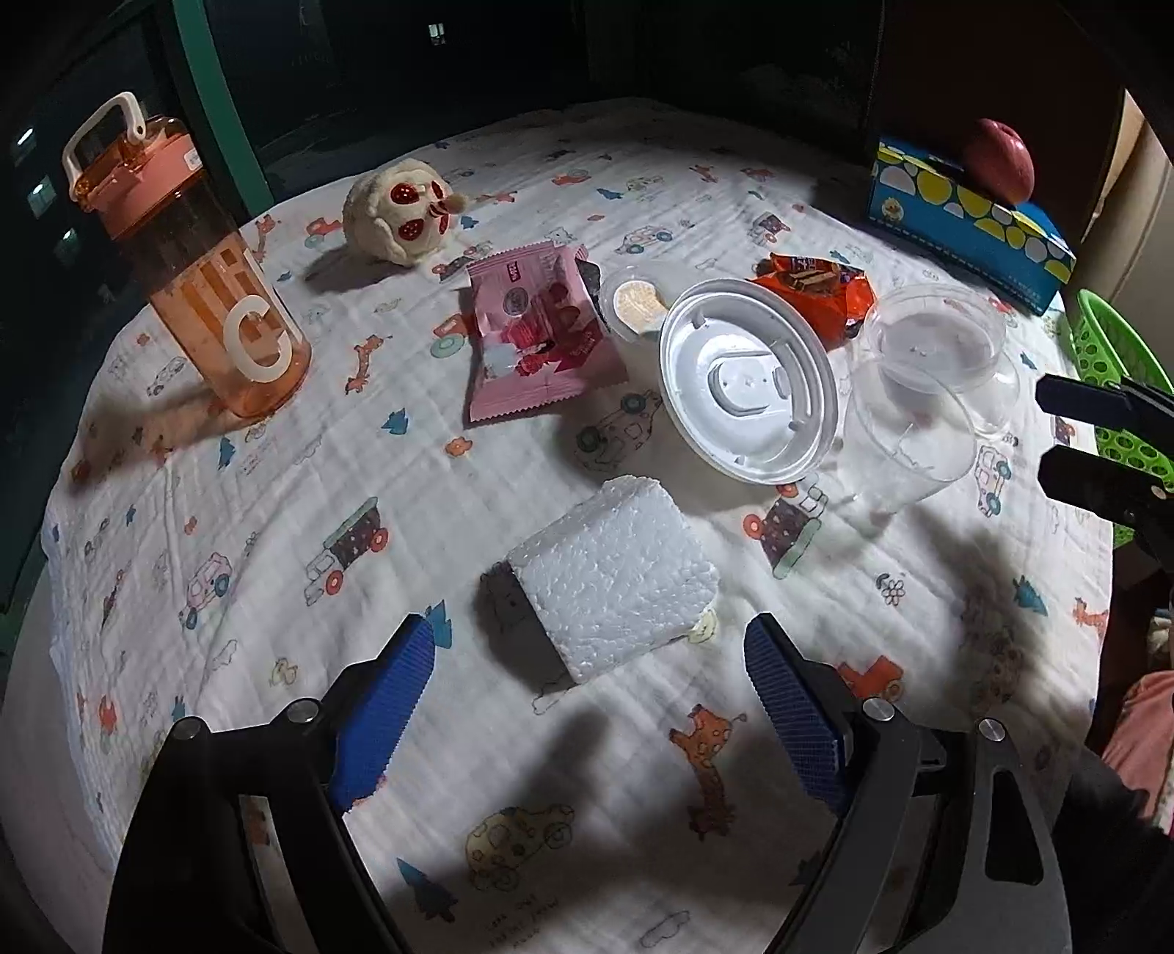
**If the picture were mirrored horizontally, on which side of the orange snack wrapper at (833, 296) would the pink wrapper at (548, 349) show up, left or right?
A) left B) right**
B

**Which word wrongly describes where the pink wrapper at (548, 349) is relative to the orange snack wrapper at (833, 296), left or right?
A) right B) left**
A

